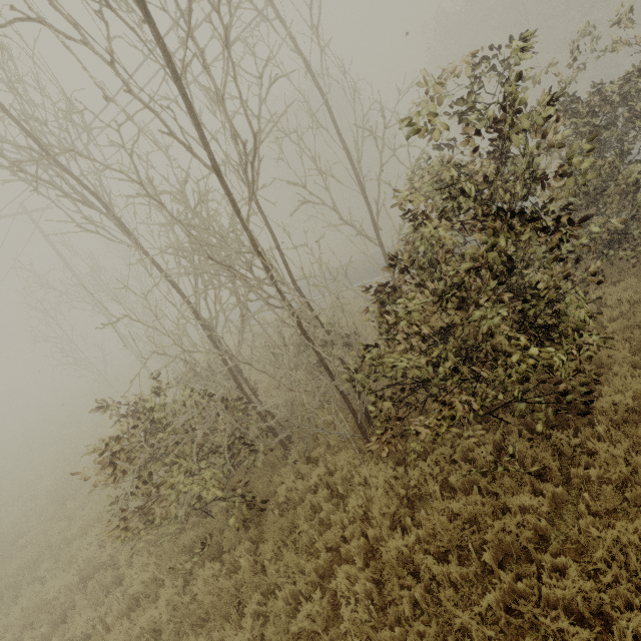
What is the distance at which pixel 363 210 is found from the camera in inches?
1307

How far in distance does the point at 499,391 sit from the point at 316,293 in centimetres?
1481

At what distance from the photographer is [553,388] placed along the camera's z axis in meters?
4.97

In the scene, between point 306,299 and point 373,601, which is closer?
point 373,601

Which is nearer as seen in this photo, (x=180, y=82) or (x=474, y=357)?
(x=180, y=82)

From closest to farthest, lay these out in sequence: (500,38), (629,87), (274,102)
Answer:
(629,87) → (500,38) → (274,102)

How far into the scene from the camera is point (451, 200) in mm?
3836

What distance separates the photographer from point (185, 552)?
6461 millimetres

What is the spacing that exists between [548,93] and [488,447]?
5074 millimetres

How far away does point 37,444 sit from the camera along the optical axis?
20.0 m

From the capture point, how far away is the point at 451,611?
12.8 ft

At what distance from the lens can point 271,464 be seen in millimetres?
8031

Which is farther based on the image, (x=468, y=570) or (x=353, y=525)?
(x=353, y=525)

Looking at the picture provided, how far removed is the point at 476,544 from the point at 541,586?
31.5 inches

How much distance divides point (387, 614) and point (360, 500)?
1.80 metres

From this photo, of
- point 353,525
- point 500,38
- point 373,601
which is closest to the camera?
point 373,601

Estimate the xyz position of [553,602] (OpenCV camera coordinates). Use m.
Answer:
(2.66, 3.21, 3.65)

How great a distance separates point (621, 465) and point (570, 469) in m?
0.75

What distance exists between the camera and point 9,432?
27.2 m

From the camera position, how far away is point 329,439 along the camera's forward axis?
305 inches

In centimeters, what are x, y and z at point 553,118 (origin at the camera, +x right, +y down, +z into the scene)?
(225, -195, 310)
